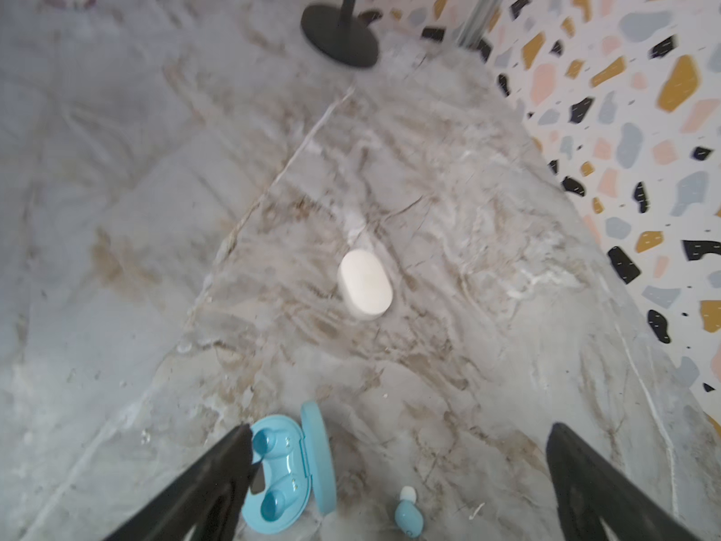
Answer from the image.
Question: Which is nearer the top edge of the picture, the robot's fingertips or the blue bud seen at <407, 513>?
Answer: the robot's fingertips

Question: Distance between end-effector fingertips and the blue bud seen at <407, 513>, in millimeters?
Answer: 159 mm

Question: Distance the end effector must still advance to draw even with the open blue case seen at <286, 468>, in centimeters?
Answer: 5.5 cm

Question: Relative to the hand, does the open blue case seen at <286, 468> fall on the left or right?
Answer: left

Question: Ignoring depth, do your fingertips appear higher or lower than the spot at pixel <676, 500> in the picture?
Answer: higher

